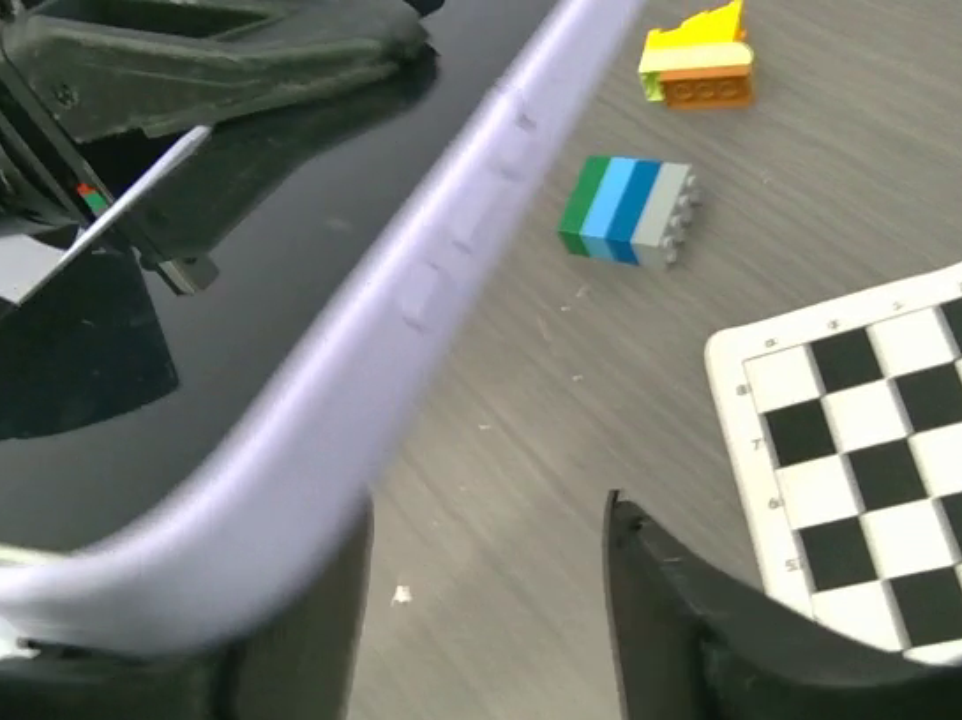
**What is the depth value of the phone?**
6.0 centimeters

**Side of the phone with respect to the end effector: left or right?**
left

